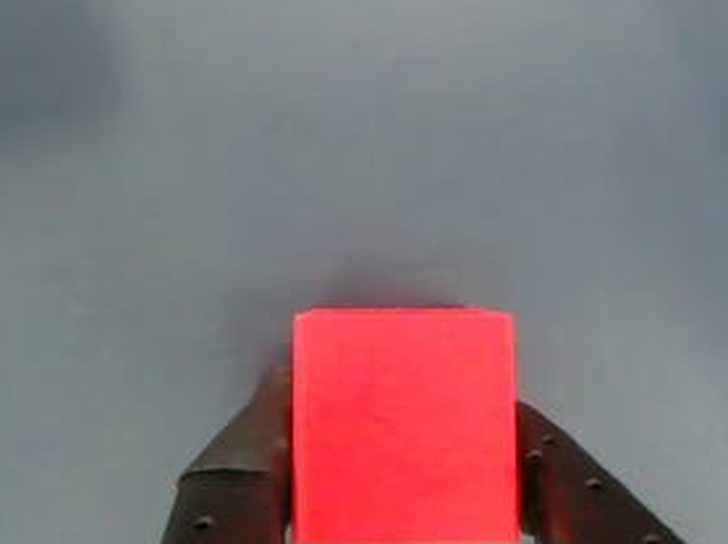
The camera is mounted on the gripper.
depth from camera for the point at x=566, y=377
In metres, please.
0.150 metres
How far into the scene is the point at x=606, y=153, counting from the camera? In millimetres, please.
151 millimetres
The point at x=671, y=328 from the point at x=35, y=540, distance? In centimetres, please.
14.7 centimetres
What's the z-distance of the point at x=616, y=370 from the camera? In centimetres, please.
15.1 centimetres
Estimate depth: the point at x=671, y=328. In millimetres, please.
153 millimetres
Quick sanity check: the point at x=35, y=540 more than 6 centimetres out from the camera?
yep
